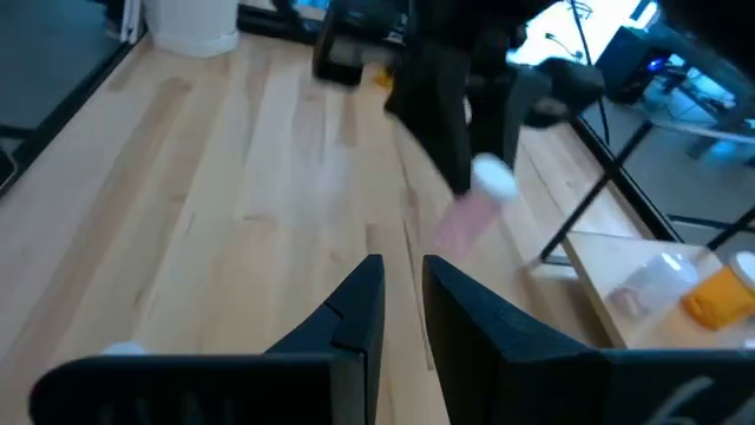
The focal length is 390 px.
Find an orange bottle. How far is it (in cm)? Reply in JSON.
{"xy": [720, 302], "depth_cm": 33.9}
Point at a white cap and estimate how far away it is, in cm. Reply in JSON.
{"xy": [493, 181], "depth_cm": 19.5}
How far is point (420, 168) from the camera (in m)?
0.501
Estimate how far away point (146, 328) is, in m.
0.280
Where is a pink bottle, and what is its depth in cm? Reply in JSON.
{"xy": [473, 211], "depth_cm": 20.3}
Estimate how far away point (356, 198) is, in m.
0.431
